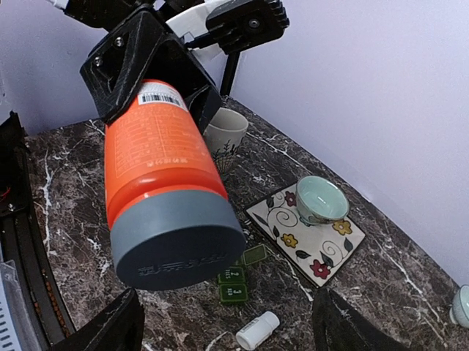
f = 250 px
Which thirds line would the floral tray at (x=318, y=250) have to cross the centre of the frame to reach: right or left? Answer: Left
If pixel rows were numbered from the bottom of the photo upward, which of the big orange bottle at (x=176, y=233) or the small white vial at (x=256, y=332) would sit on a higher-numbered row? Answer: The big orange bottle
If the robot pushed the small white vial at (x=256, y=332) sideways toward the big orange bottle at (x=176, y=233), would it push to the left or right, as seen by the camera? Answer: Left
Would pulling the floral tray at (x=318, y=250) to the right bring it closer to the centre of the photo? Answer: No
